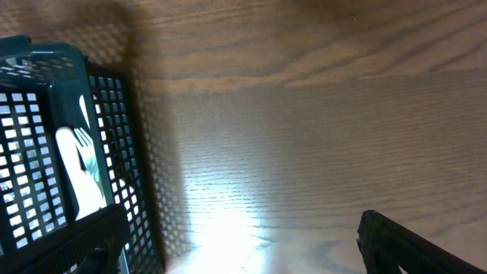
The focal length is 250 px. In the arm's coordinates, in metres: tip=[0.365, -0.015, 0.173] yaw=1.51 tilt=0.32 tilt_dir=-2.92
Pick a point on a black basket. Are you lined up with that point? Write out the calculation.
Black basket: at (48, 74)
Going straight down, the gripper lands at: (257, 146)
Error right in the image ≈ -0.218 m
Error up in the image ≈ 0.077 m
Image right, in the arm's axes = (cos(yaw), sin(yaw)) = (cos(1.51), sin(1.51)) = (0.061, 0.998)
Image up, in the arm's axes = (-sin(yaw), cos(yaw)) = (-0.998, 0.061)
Move = error right · image right + error up · image up = -0.218 · (0.061, 0.998) + 0.077 · (-0.998, 0.061) = (-0.090, -0.213) m
Goal = tip + move = (0.365, -0.015) + (-0.090, -0.213) = (0.275, -0.228) m
Length of the move = √((-0.090)² + (-0.213)²) = 0.231 m
Lined up (within 0.02 m)? 0.231 ≥ 0.02, so no
